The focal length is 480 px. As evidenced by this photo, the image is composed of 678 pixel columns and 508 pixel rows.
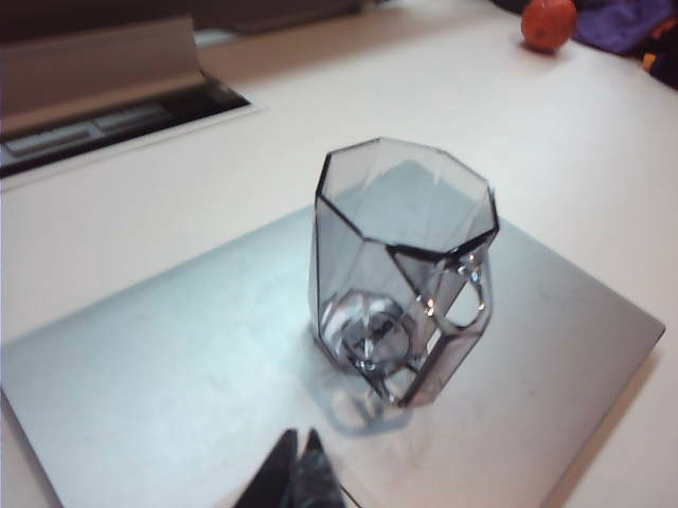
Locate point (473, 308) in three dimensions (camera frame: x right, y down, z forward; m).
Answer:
(0.079, 0.034, 0.302)

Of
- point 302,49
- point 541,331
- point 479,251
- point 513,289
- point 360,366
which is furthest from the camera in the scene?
point 302,49

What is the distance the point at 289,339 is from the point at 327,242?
0.081 metres

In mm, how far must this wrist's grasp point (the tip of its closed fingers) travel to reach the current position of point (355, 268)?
112

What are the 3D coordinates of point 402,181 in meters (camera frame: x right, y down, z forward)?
(0.027, -0.037, 0.238)

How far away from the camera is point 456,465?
0.229 meters

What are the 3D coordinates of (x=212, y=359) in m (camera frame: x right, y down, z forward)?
(-0.070, 0.054, 0.248)

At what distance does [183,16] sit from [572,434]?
52.6cm

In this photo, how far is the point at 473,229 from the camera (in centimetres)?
21.4

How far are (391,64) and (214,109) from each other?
25.2cm

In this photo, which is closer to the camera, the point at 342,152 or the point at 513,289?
the point at 342,152

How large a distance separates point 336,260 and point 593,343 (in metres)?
0.188

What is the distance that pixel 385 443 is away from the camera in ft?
0.756

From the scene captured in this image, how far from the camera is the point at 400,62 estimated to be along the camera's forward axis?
61.6 centimetres

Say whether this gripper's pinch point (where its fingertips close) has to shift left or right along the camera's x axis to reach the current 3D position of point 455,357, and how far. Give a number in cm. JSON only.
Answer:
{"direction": "right", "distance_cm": 5.0}

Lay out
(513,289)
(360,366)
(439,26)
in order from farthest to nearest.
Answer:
(439,26) > (513,289) > (360,366)

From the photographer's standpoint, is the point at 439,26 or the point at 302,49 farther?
the point at 439,26

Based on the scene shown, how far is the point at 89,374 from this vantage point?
0.233 meters

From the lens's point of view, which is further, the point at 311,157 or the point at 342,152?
the point at 311,157

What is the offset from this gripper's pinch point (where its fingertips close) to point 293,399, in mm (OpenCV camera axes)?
(-18, 34, 145)

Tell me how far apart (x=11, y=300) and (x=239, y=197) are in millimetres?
164

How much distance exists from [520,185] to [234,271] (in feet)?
0.945

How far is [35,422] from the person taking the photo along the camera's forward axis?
213 millimetres

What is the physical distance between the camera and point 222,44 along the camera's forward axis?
1.898 ft

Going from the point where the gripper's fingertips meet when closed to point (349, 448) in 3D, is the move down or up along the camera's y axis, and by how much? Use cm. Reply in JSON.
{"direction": "down", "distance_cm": 5.3}

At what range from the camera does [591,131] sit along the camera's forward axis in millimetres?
551

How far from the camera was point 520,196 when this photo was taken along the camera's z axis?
17.19 inches
